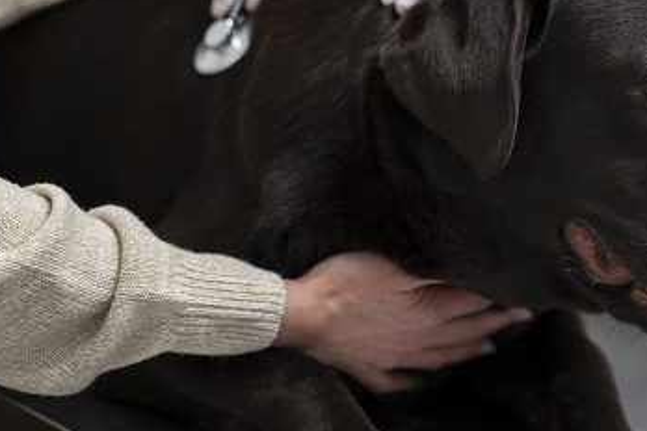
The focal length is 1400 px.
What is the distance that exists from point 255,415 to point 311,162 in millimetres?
197

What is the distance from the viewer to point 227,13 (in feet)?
3.92

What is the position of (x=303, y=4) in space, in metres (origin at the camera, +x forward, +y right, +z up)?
(1.14, -0.02, 0.17)

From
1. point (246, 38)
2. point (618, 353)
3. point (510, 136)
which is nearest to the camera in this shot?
point (510, 136)

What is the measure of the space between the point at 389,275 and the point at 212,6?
1.05 ft

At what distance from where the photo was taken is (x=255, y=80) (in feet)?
3.62

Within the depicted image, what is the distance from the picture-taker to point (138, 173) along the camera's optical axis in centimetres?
120

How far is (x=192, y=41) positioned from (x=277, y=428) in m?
0.43

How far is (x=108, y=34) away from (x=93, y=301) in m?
0.49

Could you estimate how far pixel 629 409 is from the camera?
120cm

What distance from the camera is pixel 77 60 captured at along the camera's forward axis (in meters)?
1.31

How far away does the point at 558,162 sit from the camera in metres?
0.94

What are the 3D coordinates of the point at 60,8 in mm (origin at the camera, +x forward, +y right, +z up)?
(1353, -253, 200)

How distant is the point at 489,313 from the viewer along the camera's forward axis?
3.55ft

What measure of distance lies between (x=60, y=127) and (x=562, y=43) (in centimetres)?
53

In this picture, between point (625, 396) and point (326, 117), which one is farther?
point (625, 396)

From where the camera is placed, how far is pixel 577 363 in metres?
1.08

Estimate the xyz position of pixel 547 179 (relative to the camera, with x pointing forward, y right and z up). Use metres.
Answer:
(0.95, 0.15, 0.02)

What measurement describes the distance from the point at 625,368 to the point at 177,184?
0.49m

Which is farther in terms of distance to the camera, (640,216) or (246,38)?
(246,38)

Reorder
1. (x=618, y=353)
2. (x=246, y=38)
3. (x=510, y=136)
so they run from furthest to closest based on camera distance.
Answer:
(x=618, y=353)
(x=246, y=38)
(x=510, y=136)

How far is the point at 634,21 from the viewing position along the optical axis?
0.92 m

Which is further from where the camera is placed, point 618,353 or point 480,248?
point 618,353
